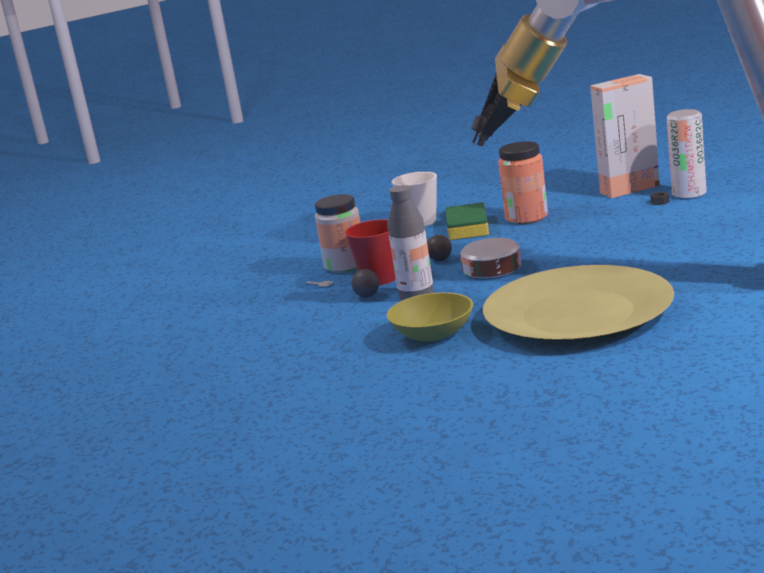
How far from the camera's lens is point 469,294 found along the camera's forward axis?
5.436 ft

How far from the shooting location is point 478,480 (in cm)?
118.7

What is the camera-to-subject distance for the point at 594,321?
1.493 meters

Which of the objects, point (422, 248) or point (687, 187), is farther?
point (687, 187)

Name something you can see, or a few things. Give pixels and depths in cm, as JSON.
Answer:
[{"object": "plate", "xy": [578, 302], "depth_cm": 156.1}, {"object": "jar", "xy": [334, 229], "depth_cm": 178.8}]

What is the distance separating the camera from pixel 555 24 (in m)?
1.646

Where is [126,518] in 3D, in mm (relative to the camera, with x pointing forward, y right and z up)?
(1223, -261, -237)

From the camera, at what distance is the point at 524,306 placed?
1569mm

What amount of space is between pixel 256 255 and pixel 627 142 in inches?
24.74

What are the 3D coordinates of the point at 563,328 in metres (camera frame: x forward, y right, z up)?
(1.490, 0.225, -0.052)

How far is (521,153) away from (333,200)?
11.98 inches

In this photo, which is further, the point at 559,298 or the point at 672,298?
the point at 559,298

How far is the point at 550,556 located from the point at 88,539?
0.464 meters

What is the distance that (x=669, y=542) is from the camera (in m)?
1.040

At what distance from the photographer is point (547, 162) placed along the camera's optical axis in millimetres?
2210

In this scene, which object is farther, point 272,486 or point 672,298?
point 672,298

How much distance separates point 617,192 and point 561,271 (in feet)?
1.235

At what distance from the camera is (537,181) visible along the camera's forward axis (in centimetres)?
187.5
